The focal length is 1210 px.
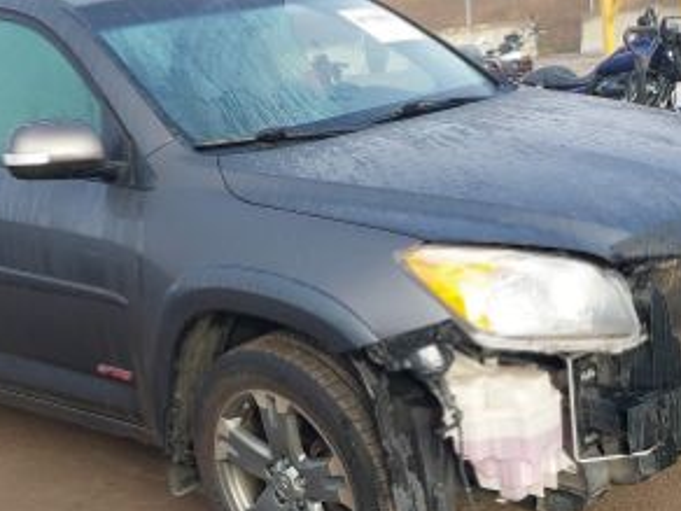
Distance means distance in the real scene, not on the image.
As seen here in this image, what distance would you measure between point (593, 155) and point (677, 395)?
2.56ft

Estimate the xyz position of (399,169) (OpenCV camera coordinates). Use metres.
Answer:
(0.16, -0.24, 3.41)

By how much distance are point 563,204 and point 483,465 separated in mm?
699

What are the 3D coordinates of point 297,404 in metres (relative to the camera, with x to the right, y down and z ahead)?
(-0.12, 0.40, 3.26)

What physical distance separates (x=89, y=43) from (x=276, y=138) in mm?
734

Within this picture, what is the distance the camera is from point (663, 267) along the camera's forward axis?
325 centimetres

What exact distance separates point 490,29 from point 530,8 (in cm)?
131

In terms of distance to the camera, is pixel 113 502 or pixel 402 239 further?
pixel 113 502

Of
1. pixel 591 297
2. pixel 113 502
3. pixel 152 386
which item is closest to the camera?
pixel 591 297

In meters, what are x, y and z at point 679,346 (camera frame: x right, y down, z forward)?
(0.90, 0.24, 3.26)

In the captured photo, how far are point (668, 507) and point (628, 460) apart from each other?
3.38 feet

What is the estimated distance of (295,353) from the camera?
10.8 feet

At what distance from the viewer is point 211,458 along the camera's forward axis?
3582mm

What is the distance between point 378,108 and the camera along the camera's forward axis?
4082mm

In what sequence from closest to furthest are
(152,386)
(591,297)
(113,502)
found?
1. (591,297)
2. (152,386)
3. (113,502)

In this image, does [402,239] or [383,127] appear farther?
[383,127]

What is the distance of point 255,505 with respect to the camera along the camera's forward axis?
3.53 metres

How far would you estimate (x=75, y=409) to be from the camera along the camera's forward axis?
4.13 m

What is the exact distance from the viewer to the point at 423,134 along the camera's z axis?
12.4 feet

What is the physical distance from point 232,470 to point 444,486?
0.75 m

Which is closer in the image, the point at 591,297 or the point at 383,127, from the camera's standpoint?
the point at 591,297

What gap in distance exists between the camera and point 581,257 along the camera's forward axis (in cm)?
306

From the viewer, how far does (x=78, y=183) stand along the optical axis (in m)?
3.87
